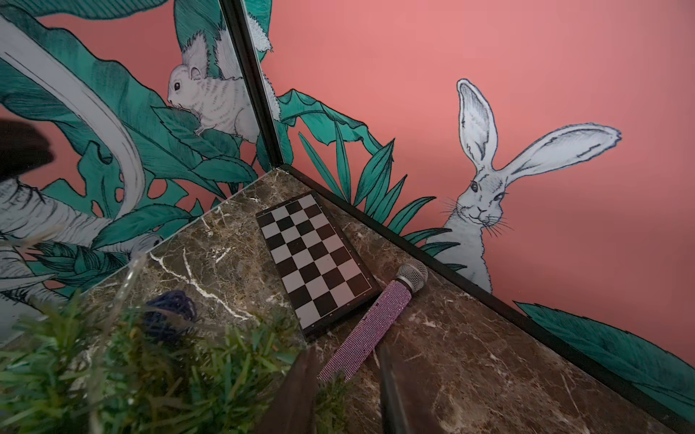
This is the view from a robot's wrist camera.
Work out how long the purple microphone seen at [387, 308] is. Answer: 0.202 m
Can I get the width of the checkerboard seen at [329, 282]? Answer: 0.138 m
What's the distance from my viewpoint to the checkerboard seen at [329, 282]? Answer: 0.422 m
